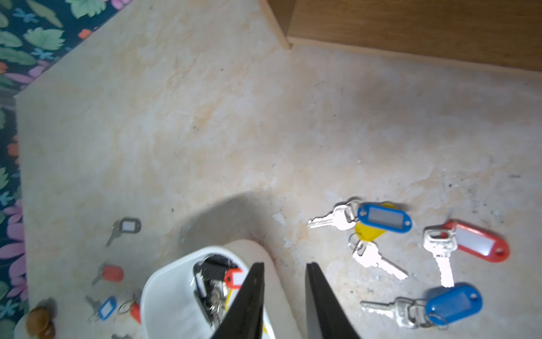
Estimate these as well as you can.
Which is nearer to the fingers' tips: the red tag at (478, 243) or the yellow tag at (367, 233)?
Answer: the yellow tag
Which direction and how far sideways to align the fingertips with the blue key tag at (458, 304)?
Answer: 16.3 cm to the right
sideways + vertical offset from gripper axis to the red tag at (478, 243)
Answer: 18.0 cm to the right, 4.5 cm down
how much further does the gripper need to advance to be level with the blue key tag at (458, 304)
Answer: about 4.0 cm
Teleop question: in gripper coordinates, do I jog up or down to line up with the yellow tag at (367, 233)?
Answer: down
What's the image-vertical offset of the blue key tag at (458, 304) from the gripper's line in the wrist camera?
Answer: 9.4 cm down
